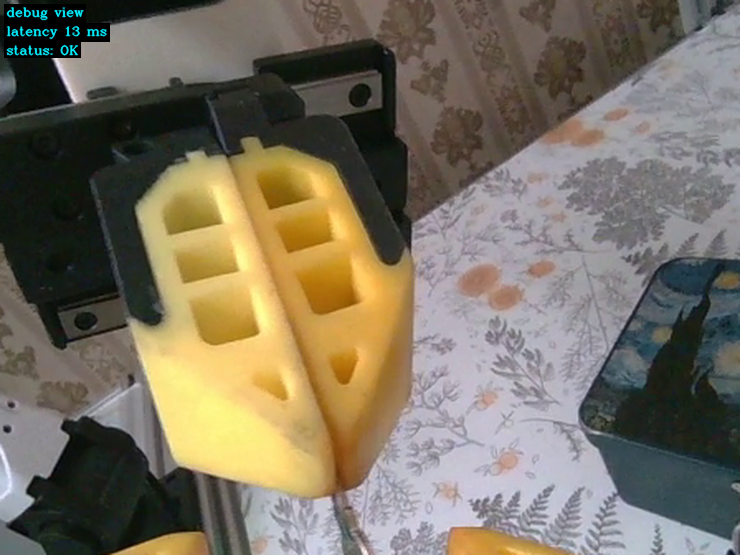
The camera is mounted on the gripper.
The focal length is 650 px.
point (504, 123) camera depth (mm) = 785
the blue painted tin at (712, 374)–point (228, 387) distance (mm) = 295
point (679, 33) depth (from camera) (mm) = 813
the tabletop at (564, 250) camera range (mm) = 560
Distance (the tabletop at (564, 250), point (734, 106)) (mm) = 204
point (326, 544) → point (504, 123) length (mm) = 538
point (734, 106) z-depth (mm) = 597
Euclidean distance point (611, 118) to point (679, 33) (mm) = 229
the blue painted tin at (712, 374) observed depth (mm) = 323
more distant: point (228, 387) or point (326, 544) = point (326, 544)
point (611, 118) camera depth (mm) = 675
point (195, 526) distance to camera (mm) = 508
